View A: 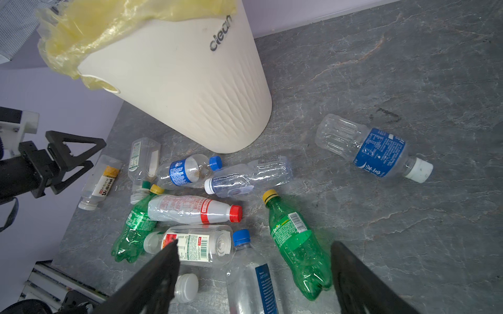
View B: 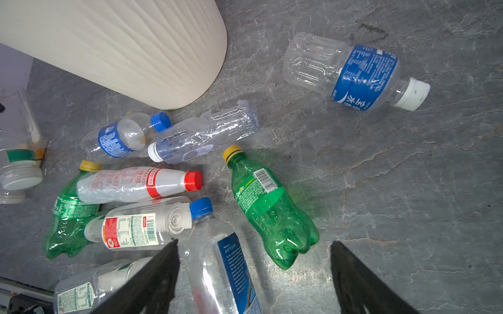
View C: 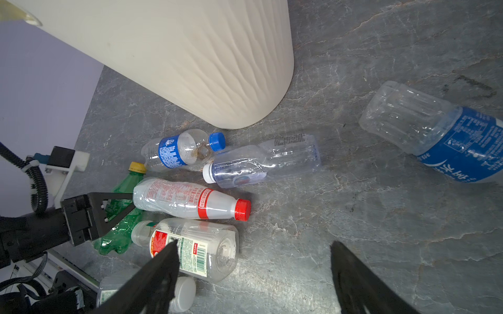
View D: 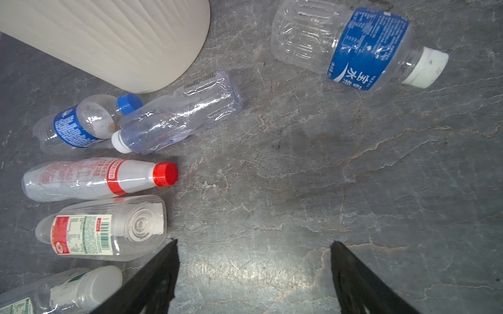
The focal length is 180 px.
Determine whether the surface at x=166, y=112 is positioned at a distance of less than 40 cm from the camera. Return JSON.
{"estimate": true}
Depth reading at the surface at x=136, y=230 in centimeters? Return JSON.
{"estimate_cm": 19.8}
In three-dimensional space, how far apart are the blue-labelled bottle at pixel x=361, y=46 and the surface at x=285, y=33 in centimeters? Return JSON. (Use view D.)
{"estimate_cm": 7.6}
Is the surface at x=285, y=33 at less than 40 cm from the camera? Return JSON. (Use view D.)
{"estimate": true}
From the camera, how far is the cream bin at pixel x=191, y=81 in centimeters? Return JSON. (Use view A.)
{"estimate_cm": 22.9}
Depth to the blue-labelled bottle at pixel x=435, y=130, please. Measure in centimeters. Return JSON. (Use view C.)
{"estimate_cm": 18.0}
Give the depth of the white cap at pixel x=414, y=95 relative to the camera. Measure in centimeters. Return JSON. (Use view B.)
{"estimate_cm": 19.2}
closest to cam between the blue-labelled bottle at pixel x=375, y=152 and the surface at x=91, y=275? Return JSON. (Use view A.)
{"estimate": "blue-labelled bottle at pixel x=375, y=152"}
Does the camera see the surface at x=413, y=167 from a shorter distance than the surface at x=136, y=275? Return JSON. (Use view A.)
{"estimate": false}
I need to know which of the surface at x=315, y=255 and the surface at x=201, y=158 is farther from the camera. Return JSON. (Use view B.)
{"estimate": "surface at x=201, y=158"}
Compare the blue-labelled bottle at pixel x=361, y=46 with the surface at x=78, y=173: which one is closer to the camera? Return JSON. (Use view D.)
{"estimate": "blue-labelled bottle at pixel x=361, y=46"}
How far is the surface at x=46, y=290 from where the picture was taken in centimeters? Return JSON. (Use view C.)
{"estimate_cm": 42.5}
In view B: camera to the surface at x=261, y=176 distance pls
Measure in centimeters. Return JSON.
{"estimate_cm": 21.8}
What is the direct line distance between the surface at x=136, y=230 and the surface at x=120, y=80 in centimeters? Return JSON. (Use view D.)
{"estimate_cm": 20.1}
